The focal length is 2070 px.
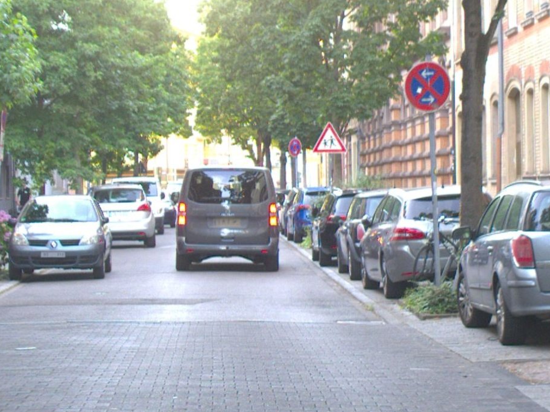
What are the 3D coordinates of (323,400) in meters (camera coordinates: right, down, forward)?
(0.32, 1.29, 13.76)

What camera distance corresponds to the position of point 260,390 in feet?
46.5

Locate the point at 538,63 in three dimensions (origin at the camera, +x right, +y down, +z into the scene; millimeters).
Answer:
(5848, -3135, 45821)

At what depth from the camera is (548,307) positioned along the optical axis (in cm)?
1786

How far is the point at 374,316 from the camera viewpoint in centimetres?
2461

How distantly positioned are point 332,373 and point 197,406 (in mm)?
2935

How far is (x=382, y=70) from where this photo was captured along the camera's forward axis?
162ft

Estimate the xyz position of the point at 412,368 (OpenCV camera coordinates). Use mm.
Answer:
(1117, 1307, 16783)

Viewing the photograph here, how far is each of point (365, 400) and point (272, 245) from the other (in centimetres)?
2241

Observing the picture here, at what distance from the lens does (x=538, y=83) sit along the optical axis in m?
45.8

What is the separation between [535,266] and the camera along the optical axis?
17.8m

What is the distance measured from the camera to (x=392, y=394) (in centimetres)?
1425

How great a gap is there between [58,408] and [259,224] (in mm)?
23061

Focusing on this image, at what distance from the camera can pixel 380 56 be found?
162 ft

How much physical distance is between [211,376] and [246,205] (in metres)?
20.8

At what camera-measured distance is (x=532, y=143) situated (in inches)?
1899
